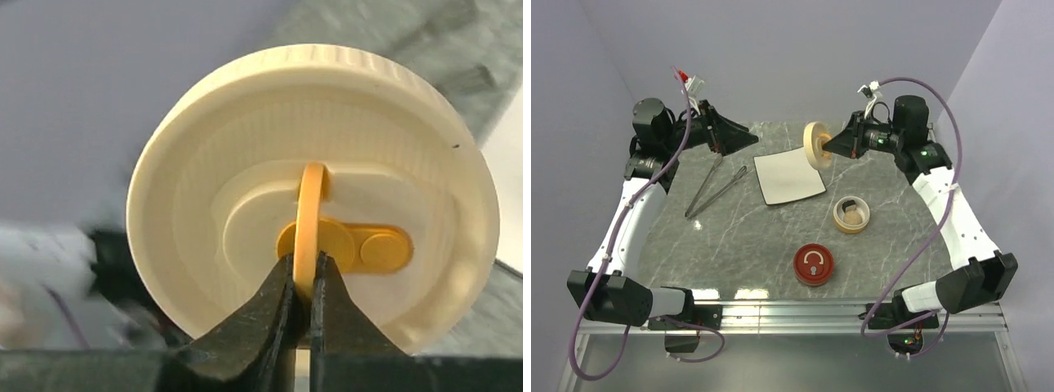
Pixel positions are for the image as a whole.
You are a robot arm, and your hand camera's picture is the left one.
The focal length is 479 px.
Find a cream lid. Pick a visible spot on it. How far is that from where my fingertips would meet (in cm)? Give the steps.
Where the fingertips would meet: pixel (307, 265), depth ≈ 14.9 cm
Cream lid: pixel (425, 148), depth ≈ 13.4 cm
Ahead = object depth − fingertip depth = 13.4 − 14.9 = -1.5 cm
Right of the fingertips ≈ 3.3 cm
Down from the fingertips ≈ -3.4 cm
Distance = √(ahead² + right² + down²) = √((-1.5)² + 3.3² + (-3.4)²) = 5.0 cm
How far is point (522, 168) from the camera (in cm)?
46.9
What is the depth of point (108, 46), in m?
0.720
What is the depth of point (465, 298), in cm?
15.4
